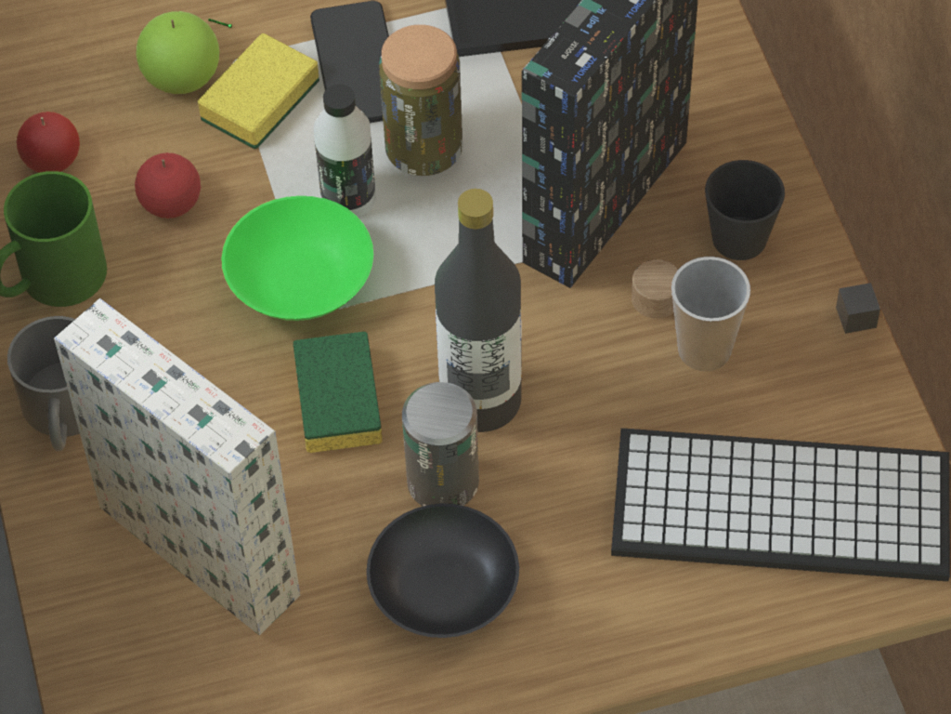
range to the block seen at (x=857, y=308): 2.43 m
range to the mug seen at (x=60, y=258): 2.42 m
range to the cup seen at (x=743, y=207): 2.51 m
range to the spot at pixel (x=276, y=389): 2.42 m
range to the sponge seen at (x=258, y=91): 2.58 m
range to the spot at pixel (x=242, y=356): 2.44 m
